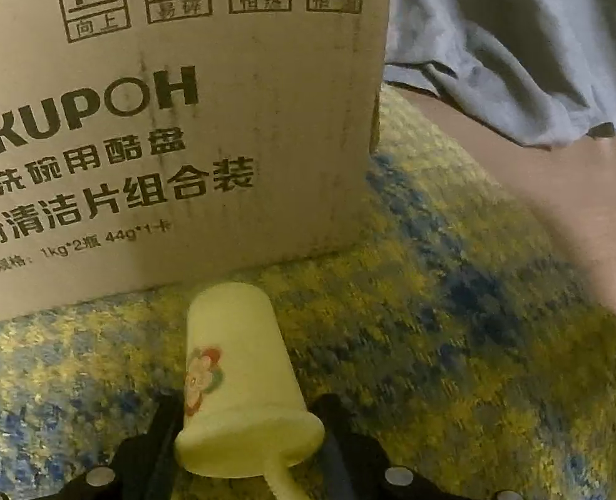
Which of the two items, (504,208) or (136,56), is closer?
(136,56)

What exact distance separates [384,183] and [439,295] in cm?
8.5

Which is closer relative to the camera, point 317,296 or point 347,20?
point 347,20

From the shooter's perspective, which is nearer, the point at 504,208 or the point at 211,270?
the point at 211,270

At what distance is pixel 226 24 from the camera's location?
0.090 m

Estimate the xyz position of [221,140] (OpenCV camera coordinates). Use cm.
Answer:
(-2.6, -3.5, 11.7)

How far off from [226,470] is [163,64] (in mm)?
113

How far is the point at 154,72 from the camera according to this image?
93 mm

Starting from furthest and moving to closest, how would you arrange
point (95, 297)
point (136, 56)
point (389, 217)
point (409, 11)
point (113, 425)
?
point (409, 11) → point (389, 217) → point (95, 297) → point (113, 425) → point (136, 56)

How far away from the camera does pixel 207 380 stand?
0.316 ft

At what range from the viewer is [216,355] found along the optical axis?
102 mm

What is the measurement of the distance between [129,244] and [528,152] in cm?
34.0

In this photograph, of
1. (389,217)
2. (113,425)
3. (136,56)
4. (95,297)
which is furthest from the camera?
(389,217)

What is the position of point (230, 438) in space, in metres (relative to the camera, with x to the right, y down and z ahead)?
(-0.018, 0.046, 0.084)

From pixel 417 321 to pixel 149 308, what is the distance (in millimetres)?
113

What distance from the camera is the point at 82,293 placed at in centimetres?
14.0

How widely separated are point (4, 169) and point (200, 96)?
0.066m

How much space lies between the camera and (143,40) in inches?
3.35

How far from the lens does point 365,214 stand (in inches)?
8.01

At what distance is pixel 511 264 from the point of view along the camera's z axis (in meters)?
0.187

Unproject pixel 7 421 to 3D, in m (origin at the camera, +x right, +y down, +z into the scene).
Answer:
(-0.115, 0.063, 0.104)

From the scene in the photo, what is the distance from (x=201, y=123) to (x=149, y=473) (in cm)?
9.7

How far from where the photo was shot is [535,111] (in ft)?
0.999
